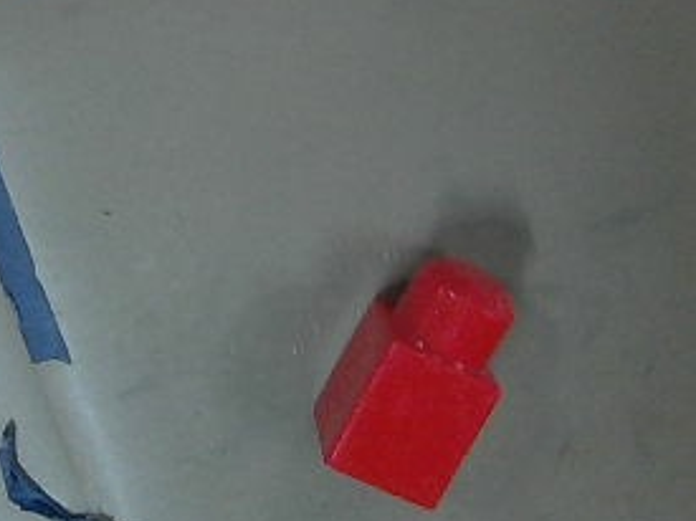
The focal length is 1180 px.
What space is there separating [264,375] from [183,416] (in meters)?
0.025

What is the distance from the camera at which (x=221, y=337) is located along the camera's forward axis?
312 mm

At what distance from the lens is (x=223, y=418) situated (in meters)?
0.320

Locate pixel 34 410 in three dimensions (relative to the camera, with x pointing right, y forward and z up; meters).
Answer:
(-0.085, 0.313, -0.041)

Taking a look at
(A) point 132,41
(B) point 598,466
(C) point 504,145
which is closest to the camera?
(A) point 132,41

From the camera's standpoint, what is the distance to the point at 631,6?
0.296 m

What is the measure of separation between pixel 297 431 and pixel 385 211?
6.6 cm

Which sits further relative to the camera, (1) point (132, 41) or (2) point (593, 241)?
(2) point (593, 241)

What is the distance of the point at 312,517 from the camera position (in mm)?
334

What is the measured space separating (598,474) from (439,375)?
75 mm

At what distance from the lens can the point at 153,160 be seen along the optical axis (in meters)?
0.294

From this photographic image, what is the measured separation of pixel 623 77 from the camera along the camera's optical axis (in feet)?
0.991

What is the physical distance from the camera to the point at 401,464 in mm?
297

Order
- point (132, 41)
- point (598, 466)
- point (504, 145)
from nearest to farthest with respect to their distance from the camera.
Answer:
point (132, 41)
point (504, 145)
point (598, 466)

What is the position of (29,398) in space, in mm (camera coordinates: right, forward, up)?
(-86, 312, -37)

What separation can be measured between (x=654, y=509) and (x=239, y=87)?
16.7cm

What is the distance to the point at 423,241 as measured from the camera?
0.310m

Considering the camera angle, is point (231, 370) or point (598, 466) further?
point (598, 466)

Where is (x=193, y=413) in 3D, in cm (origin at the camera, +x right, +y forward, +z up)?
(-4.2, 31.9, -4.2)

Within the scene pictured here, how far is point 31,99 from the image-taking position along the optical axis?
0.285 m

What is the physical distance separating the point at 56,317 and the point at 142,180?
0.145ft
